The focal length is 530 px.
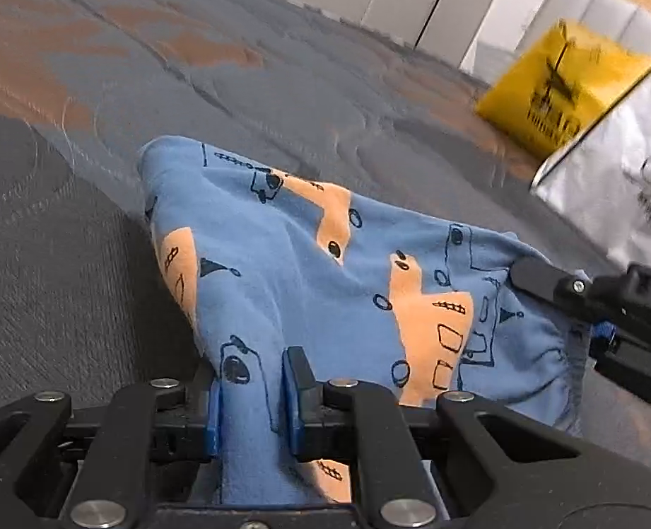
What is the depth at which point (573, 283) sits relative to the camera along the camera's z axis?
23.9 centimetres

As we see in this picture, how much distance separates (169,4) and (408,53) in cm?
71.2

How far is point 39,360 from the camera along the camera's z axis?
187 millimetres

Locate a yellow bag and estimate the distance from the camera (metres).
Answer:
[560,93], 0.797 metres

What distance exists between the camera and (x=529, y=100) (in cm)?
87.7

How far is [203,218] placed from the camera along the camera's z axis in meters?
0.18

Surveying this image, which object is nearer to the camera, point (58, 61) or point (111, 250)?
point (111, 250)

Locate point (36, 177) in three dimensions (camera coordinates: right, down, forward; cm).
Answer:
(-16.6, -4.9, 27.2)

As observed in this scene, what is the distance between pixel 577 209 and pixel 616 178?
0.242ft

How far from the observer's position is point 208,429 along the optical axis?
3.91 inches

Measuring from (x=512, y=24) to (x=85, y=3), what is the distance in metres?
1.80

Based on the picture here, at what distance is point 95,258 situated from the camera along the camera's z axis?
0.25 meters

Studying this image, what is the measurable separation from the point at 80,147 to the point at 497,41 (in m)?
2.02

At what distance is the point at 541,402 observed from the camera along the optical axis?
0.23m

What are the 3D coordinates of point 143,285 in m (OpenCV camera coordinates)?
(-0.089, 0.011, 0.249)

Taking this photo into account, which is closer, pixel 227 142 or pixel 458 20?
pixel 227 142

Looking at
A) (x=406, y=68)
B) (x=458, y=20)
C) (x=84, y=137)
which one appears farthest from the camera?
(x=458, y=20)

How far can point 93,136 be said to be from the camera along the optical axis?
1.101 ft
